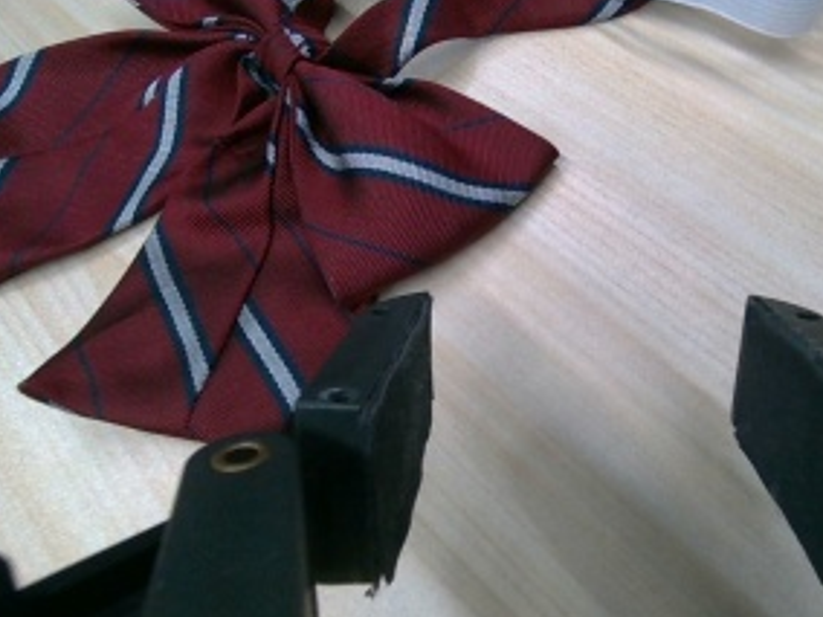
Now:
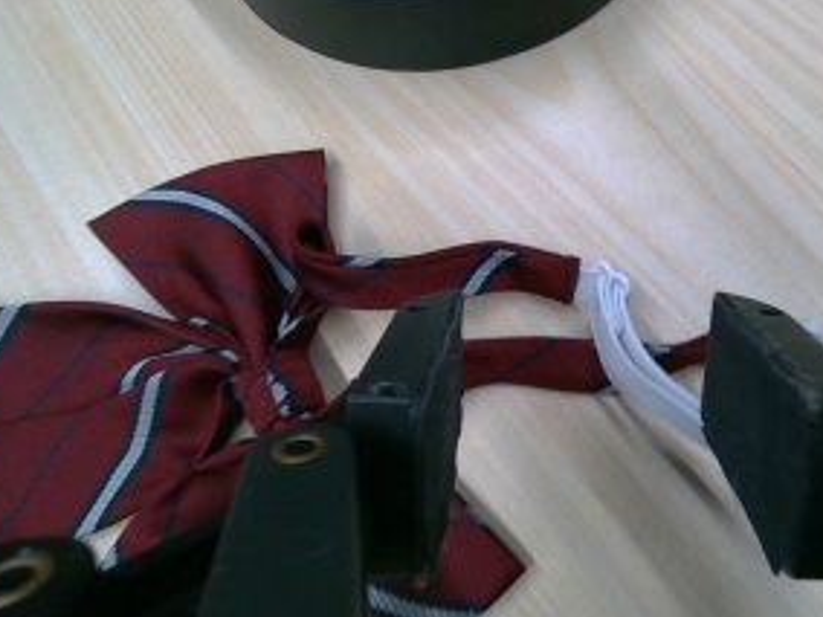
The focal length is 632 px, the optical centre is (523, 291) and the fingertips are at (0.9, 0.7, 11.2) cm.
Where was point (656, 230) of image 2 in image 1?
out of view
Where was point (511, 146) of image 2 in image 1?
out of view
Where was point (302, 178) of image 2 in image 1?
out of view
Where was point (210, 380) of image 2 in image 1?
[229, 65]
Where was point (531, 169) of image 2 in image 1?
out of view
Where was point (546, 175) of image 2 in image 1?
out of view
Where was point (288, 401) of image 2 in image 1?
[306, 43]
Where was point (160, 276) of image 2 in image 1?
out of view
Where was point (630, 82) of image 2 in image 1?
out of view
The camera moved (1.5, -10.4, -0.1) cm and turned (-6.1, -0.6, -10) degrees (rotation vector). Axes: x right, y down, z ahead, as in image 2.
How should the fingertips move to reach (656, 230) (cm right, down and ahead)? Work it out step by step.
In image 1: out of view, so can't triangulate
Depth ≈ 16.2 cm
Right of the camera = (x - centre x) × depth / focal length = (656 - 523) × 16.2 / 632 = 3.4 cm
Down from the camera = (y - centre y) × depth / focal length = (230 - 291) × 16.2 / 632 = -1.6 cm
Offset = (right, down, depth) - fingertips = (3.4, -1.6, 16.2) - (0.9, 0.7, 11.2) = (2.5, -2.3, 5.0) cm
If I closed now, would that point be between the fingertips? no
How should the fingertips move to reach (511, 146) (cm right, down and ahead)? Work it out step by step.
In image 1: out of view, so can't triangulate
Depth ≈ 17.2 cm
Right of the camera = (x - centre x) × depth / focal length = (511 - 523) × 17.2 / 632 = -0.3 cm
Down from the camera = (y - centre y) × depth / focal length = (146 - 291) × 17.2 / 632 = -3.9 cm
Offset = (right, down, depth) - fingertips = (-0.3, -3.9, 17.2) - (0.9, 0.7, 11.2) = (-1.2, -4.6, 6.0) cm
If I closed now, would that point be between the fingertips? no
